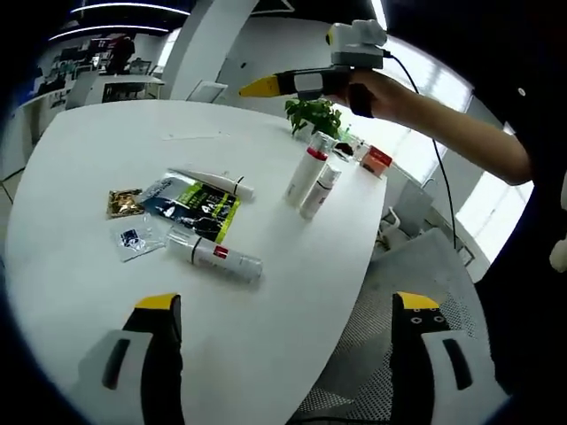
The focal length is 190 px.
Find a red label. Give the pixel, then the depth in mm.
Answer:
(221, 251), 203 mm

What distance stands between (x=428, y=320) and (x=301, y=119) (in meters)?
1.128

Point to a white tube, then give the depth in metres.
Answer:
(215, 181), 0.334 metres

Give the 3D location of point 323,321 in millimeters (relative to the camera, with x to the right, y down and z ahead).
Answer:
(48, 148, 218)

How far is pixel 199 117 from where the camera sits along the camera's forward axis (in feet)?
2.205

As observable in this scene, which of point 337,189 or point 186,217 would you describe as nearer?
point 186,217

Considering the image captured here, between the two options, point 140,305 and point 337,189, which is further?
point 337,189

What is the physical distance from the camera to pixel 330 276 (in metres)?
0.293

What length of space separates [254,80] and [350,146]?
2237mm

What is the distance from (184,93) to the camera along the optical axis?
6.777 ft

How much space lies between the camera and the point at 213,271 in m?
0.211

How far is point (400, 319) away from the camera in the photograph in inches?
2.85

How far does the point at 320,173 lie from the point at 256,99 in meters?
3.062

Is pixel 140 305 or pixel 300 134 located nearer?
pixel 140 305

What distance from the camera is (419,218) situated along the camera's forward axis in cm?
160.4

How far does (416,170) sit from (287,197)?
2427 mm

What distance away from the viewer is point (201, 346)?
0.134 meters

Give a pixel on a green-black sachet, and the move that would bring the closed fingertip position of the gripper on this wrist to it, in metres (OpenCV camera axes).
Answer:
(199,205), offset (-0.139, -0.060, 0.155)

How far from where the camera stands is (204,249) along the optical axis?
19.6cm

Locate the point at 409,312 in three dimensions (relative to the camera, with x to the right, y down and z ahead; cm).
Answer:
(6.3, 5.2, 7.1)

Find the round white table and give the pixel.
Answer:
(80, 159)
